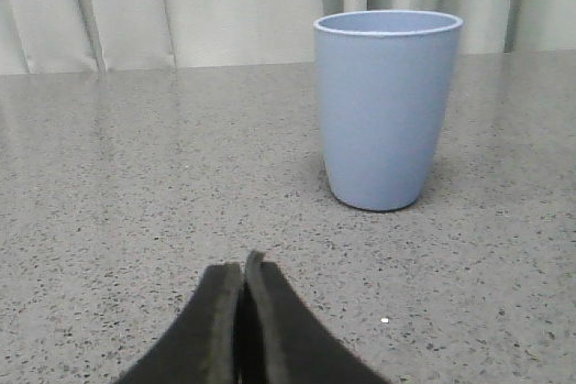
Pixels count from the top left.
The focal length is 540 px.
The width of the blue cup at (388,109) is 6.7 cm.
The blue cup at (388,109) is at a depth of 27.9 cm.
